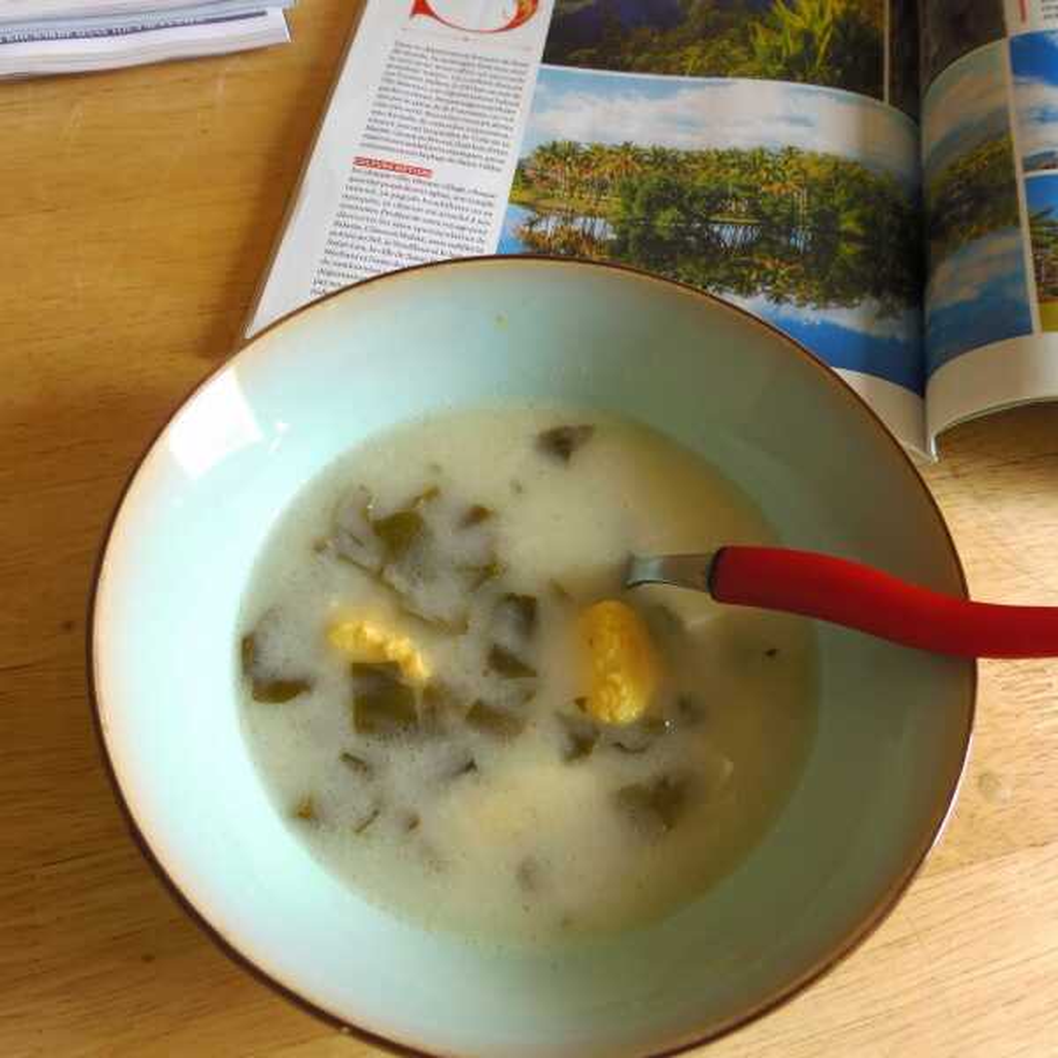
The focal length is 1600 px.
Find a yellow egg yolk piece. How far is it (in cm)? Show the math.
Pixel: (618, 662)
Edge pixels: (609, 600), (626, 722)
Apparent span = sqrt((626 - 609)**2 + (722 - 600)**2) = 123 px
Actual span ~ 3.1 cm
Depth = focal length * actual span / apparent span = 1600 * 3.1 / 123 = 40.3 cm
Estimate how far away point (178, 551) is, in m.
0.390
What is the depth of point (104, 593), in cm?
36.6
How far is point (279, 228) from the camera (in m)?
0.477
